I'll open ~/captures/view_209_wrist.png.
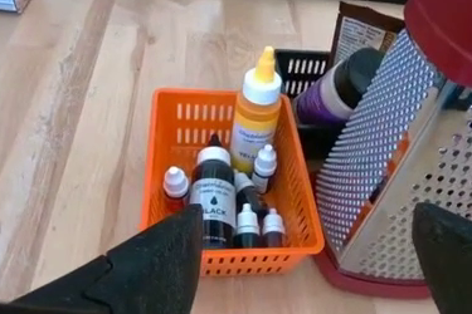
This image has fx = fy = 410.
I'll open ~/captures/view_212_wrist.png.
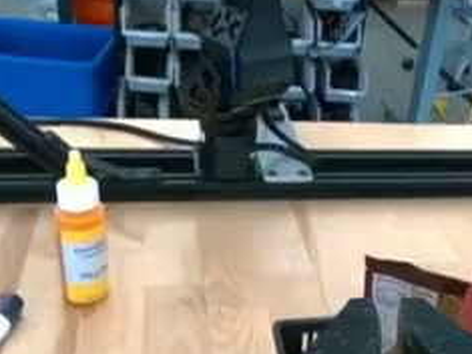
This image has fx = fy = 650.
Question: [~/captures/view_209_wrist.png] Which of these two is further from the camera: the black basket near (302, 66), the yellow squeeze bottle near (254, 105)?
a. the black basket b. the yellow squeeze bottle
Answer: a

